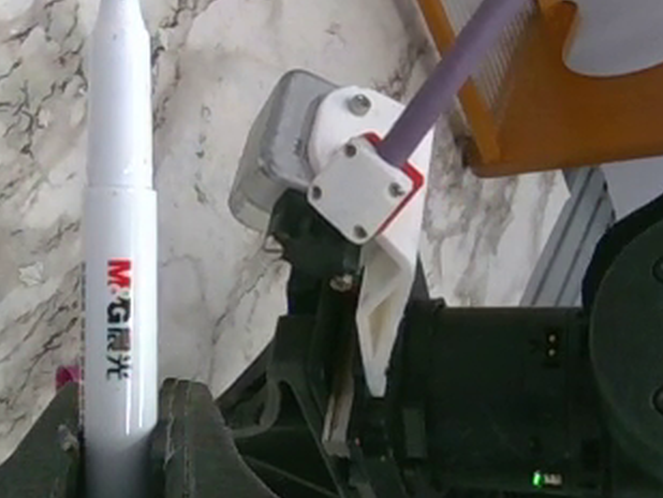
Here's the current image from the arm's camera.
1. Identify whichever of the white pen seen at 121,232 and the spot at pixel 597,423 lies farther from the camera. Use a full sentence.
Comparing how far the white pen seen at 121,232 and the spot at pixel 597,423 are from the camera, the farther is the spot at pixel 597,423.
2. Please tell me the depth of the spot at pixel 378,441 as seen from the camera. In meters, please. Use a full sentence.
The distance between the lens and the spot at pixel 378,441 is 0.261 m.
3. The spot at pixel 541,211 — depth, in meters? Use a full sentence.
The depth of the spot at pixel 541,211 is 0.733 m.
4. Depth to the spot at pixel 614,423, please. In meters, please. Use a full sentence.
The camera is separated from the spot at pixel 614,423 by 0.209 m.
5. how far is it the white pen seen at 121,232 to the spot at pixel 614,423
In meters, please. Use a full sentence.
The spot at pixel 614,423 lies at a distance from the white pen seen at 121,232 of about 0.132 m.
